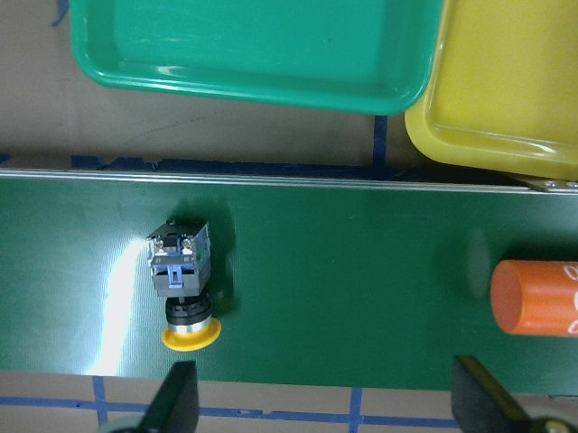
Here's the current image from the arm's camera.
Is the spot at 299,207 set back farther from the camera than the spot at 500,98? Yes or no?
No.
Say the depth of the spot at 261,112. Tell me briefly.
Depth: 324 millimeters.
Let me know the depth of the spot at 124,294. Tell me briefly.
About 294 millimeters.
Estimate how far from the lens the spot at 257,170 is. Tell me briefly.
Looks like 337 millimeters.
